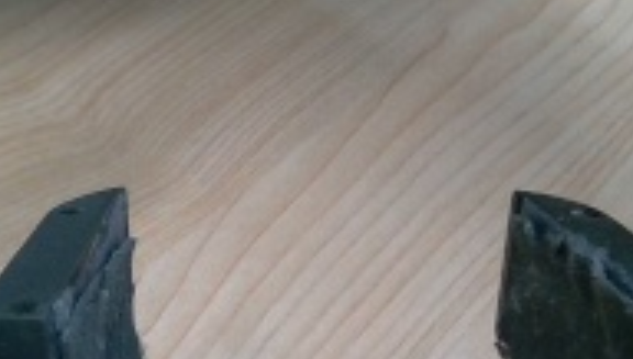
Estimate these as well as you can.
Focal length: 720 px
Estimate the distance between the camera and point column 598, row 113. Answer in a sentence.
The camera is 29.9 centimeters from point column 598, row 113.
So how far away from us is point column 268, row 93 in this picture? Answer in a sentence.
That's 23.6 centimeters.
How much distance separates the camera from point column 90, row 18? Tell me briefly.
22.0 centimeters from the camera.
Measure how far point column 413, row 41 and point column 90, row 18 are from each other. Tell me briefly.
Close to 11.8 centimeters.
In terms of distance to the camera, which is greater: point column 192, row 57 or point column 413, row 41? Tell me briefly.
Probably point column 413, row 41.
